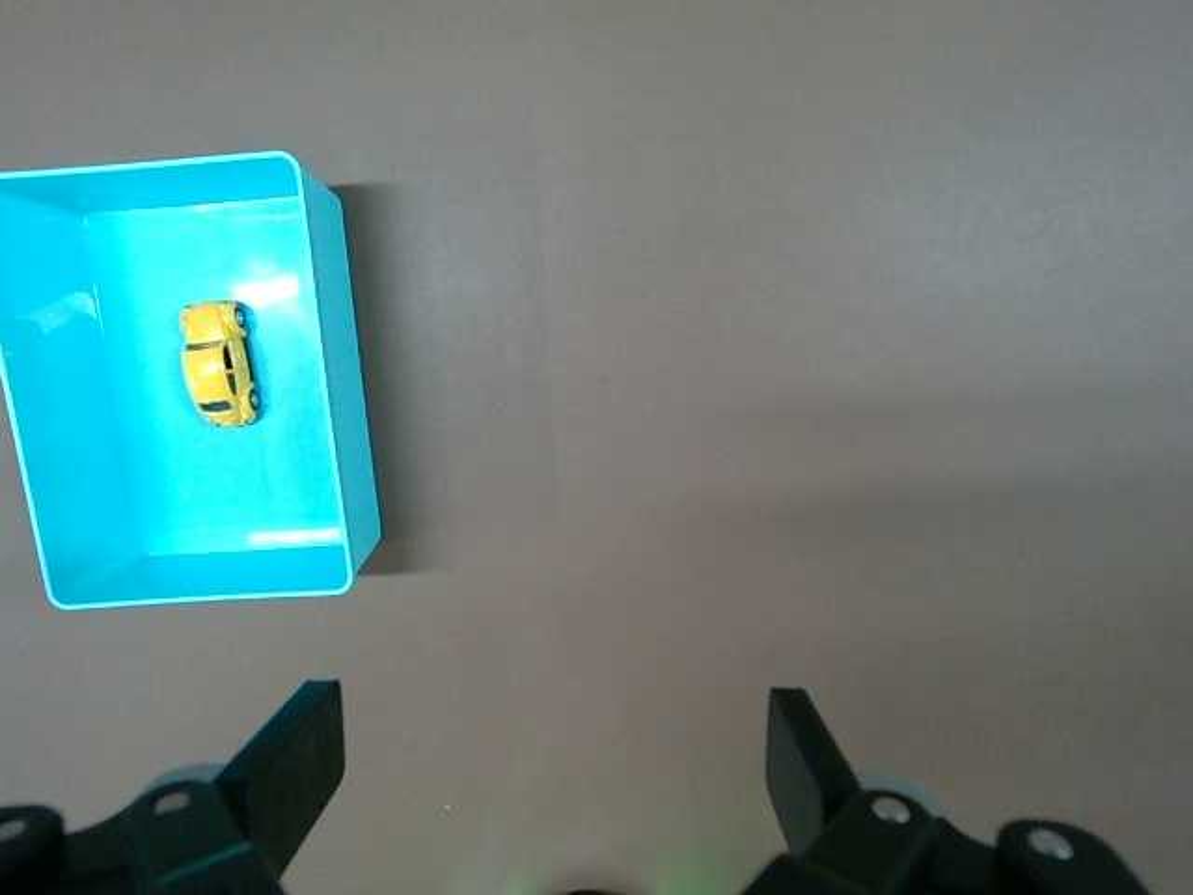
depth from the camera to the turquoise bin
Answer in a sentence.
The camera is 0.638 meters from the turquoise bin.
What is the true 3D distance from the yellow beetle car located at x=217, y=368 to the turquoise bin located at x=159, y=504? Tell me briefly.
Somewhere around 0.155 meters.
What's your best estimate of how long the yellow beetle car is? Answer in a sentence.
It's 0.101 meters long.
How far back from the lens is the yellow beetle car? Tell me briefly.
Roughly 0.576 meters from the viewpoint.
